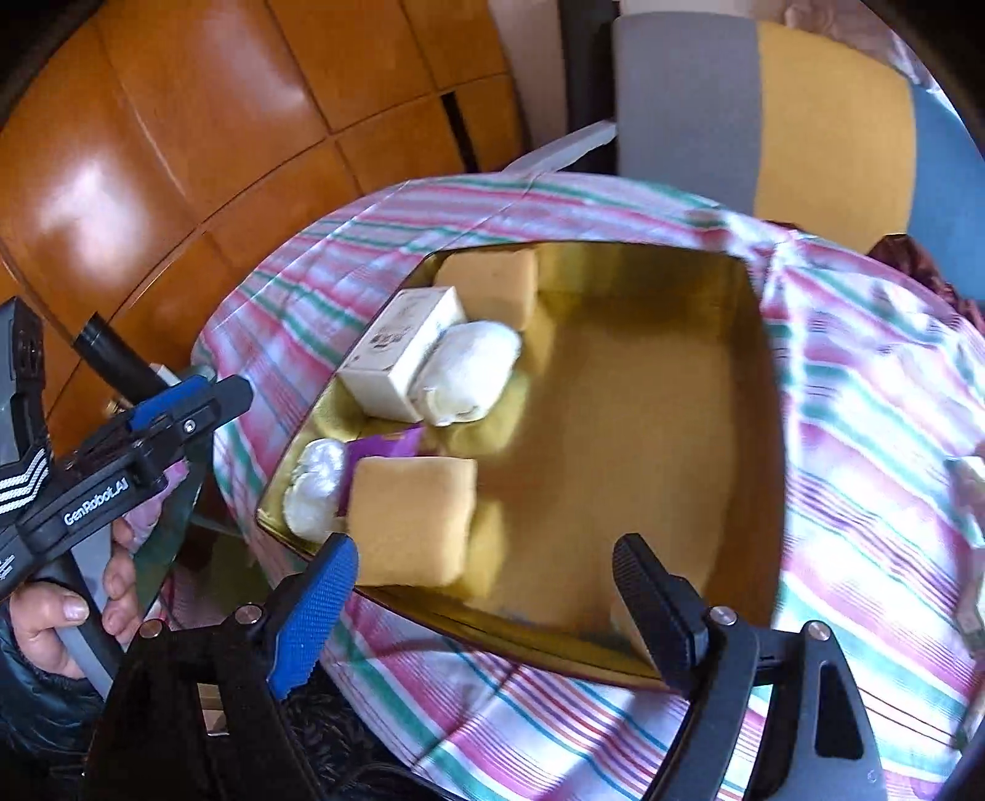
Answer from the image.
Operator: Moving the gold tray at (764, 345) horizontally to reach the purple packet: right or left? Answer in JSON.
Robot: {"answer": "left"}
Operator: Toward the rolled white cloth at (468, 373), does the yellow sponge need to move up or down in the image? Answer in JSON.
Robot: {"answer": "up"}
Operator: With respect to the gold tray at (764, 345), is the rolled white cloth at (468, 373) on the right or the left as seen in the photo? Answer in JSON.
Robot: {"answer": "left"}
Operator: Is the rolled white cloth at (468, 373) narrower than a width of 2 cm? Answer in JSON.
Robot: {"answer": false}
